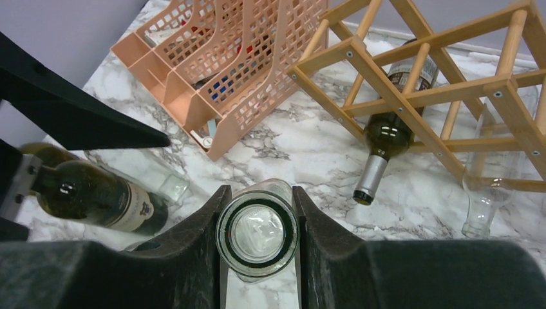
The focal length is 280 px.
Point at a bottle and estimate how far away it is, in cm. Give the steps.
Position in the image: (85, 196)
Edges: (94, 225), (106, 170)
Size in pixels = √((106 - 94)² + (225 - 170)²) = 56 px
Physical size ≈ 7.3 cm
Depth = focal length × physical size / size in pixels = 280 × 7.3 / 56 = 36.5 cm
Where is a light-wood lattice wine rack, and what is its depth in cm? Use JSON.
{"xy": [520, 17], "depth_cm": 29.4}
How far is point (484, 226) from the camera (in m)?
0.359
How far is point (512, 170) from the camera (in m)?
0.395
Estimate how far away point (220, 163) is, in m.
0.540
